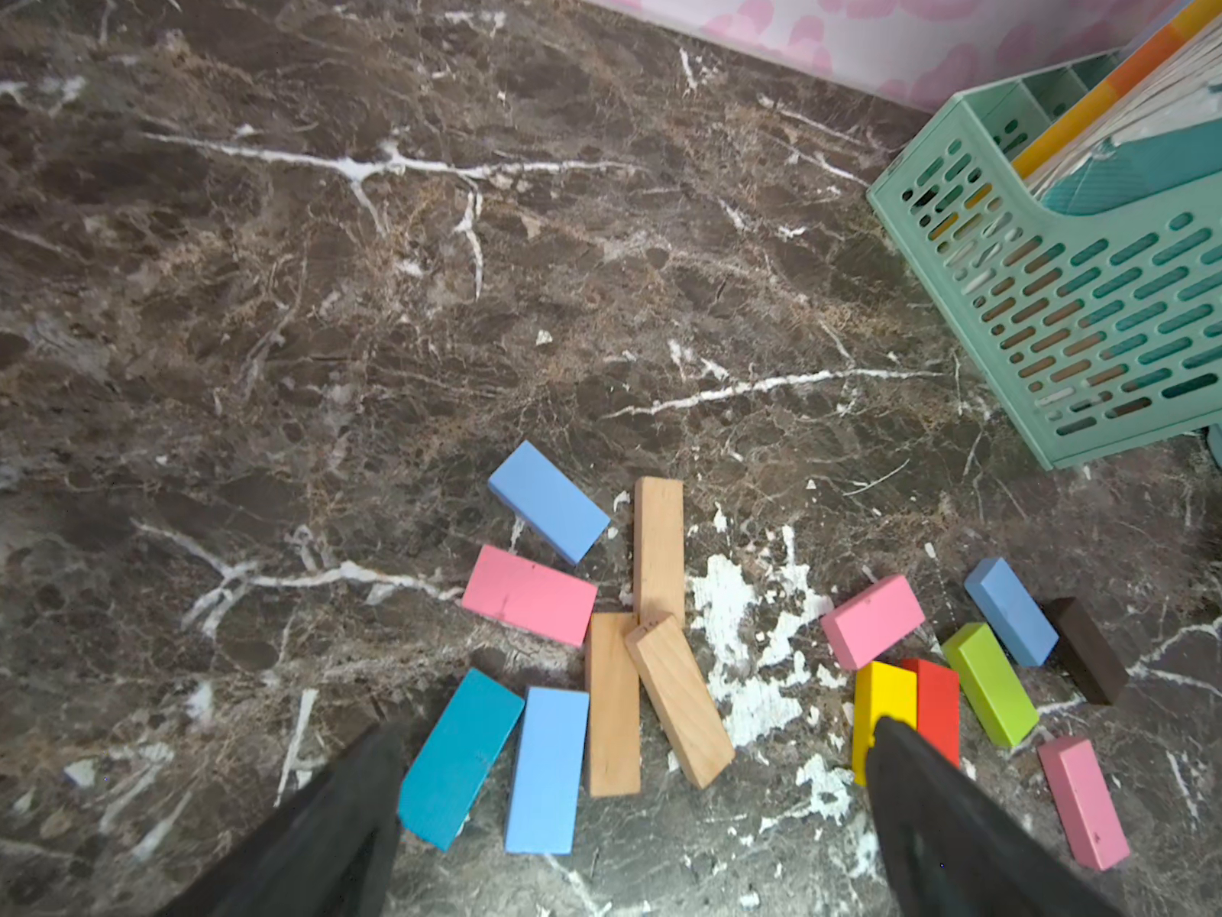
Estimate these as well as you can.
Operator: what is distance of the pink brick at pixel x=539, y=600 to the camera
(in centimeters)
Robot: ~24.8 cm
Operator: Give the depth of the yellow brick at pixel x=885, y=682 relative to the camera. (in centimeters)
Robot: ~29.0 cm
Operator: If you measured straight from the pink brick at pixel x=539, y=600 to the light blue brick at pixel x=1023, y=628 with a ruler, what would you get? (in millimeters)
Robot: ~312 mm
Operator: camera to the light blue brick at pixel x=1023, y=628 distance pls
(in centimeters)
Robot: ~33.1 cm
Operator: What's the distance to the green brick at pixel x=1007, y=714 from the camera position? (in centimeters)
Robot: ~30.8 cm
